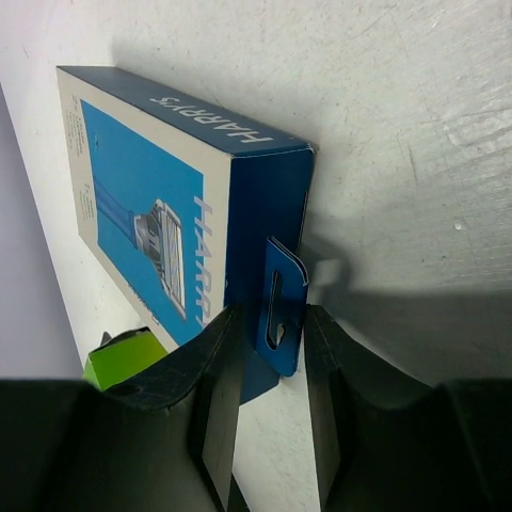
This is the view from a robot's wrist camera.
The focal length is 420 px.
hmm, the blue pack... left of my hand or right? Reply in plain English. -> I'm going with left.
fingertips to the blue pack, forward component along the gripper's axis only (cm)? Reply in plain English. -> About 2.8cm, forward only.
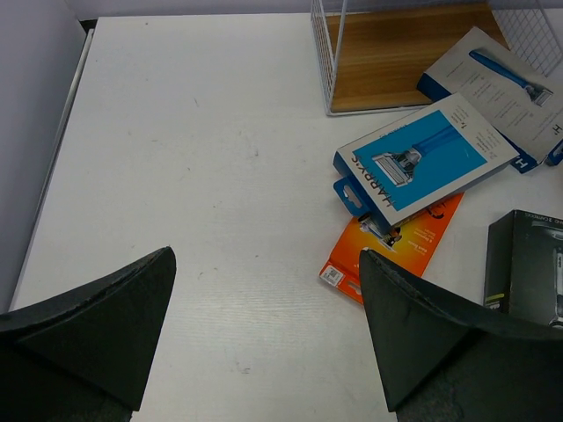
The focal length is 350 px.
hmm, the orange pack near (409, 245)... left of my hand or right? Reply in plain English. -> I'm going with right.
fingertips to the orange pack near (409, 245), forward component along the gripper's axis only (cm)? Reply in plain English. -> About 14.7cm, forward only.
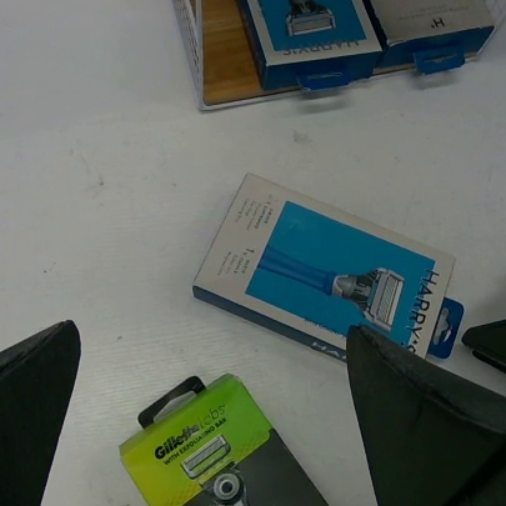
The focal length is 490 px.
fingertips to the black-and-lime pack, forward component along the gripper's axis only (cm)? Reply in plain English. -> About 1.0cm, forward only.
